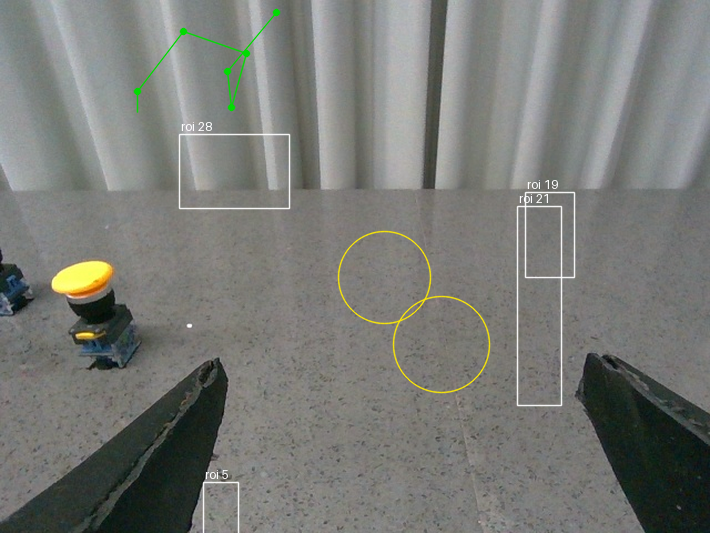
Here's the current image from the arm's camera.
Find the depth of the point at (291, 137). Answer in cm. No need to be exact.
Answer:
67 centimeters.
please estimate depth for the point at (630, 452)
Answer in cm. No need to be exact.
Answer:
8 centimeters.
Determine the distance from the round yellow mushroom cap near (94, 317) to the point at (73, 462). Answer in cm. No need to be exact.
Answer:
10 centimeters.
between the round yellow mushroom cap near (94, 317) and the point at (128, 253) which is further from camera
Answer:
The point at (128, 253).
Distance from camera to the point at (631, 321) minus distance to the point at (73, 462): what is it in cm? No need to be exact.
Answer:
12 centimeters.
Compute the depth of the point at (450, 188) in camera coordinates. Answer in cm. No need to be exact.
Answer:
69 centimeters.
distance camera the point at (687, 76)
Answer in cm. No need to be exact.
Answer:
61 centimeters.
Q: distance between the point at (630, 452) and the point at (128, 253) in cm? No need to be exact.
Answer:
53 centimeters.
